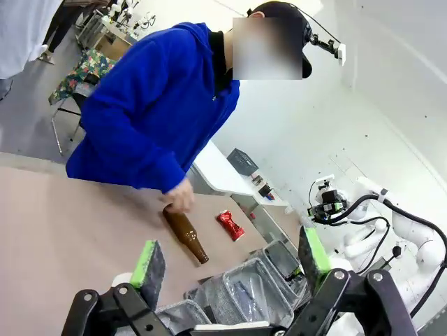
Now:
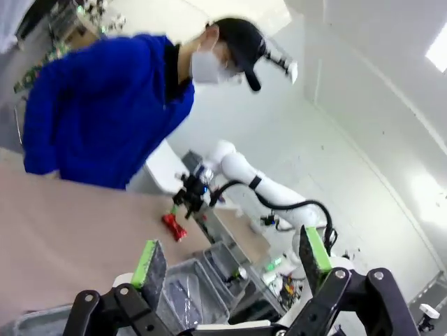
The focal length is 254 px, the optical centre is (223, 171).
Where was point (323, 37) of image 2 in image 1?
[356, 23]
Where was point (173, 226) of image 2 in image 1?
[230, 225]
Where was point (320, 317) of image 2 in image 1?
on the gripper
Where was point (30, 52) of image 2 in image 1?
[61, 64]
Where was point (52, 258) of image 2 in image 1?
[108, 268]
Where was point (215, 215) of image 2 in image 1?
[265, 212]
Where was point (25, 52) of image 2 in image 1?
[56, 65]
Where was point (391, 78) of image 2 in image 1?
[428, 59]
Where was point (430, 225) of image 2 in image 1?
out of view
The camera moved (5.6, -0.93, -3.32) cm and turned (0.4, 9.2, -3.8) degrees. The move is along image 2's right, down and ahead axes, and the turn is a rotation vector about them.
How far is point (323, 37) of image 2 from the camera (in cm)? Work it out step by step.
Match in image 1: (356, 23)
Lens distortion: too large to triangulate
Depth by eye ~ 206.1 cm
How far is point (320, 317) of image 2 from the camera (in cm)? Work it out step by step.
Match in image 1: it moves with the camera, so can't triangulate
Depth by eye ~ 7.3 cm
